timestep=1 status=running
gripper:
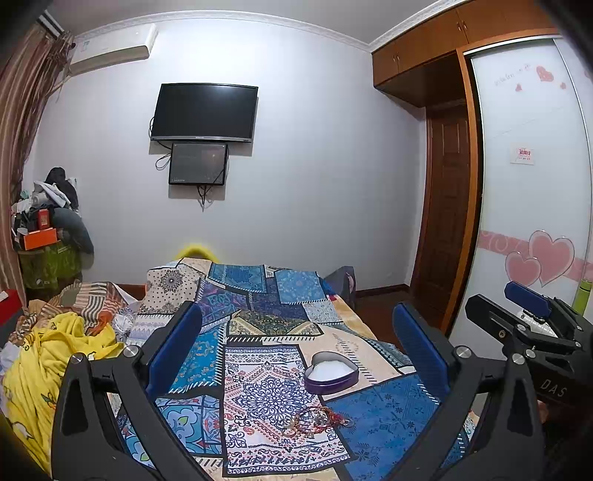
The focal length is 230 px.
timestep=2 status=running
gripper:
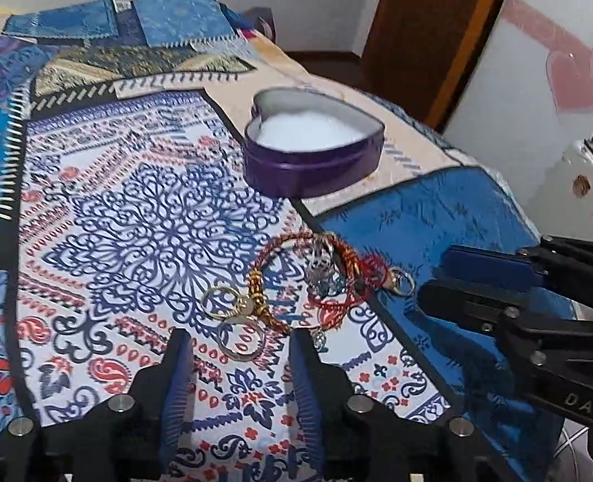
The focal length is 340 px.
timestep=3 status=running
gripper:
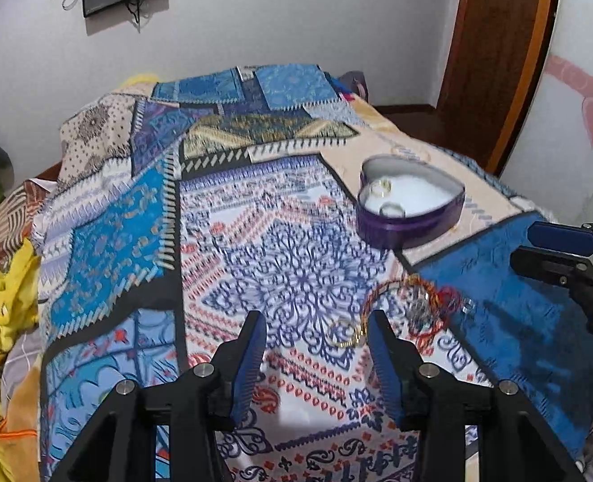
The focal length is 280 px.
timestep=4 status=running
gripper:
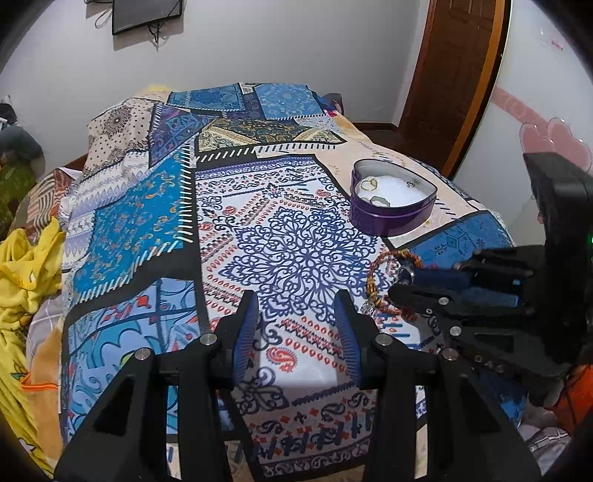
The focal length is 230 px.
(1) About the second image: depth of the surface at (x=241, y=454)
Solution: 0.11 metres
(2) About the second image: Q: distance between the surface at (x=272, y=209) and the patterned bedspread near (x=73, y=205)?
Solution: 0.13 metres
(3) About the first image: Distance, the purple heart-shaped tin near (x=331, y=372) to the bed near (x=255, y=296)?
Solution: 0.57 metres
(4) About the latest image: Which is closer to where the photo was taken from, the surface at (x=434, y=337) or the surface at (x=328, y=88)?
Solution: The surface at (x=434, y=337)
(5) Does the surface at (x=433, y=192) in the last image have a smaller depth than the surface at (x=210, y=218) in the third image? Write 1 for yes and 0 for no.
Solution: 1
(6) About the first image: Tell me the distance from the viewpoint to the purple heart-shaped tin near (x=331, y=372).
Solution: 0.38 metres
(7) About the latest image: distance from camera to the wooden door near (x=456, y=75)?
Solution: 1.10 metres
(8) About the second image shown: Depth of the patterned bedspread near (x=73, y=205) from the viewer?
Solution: 0.18 metres
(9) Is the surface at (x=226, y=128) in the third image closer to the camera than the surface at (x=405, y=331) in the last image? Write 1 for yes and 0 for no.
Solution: 0
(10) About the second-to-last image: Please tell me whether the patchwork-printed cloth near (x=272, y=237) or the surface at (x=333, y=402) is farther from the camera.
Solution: The patchwork-printed cloth near (x=272, y=237)
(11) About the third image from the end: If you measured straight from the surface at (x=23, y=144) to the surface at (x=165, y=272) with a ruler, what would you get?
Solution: 0.18 metres
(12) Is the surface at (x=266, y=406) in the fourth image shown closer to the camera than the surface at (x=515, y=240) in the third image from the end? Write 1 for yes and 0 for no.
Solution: 1
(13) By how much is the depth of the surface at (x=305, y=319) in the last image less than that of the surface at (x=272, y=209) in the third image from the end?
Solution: 0.06 metres
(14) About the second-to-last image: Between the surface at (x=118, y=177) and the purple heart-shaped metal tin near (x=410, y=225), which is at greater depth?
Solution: The surface at (x=118, y=177)
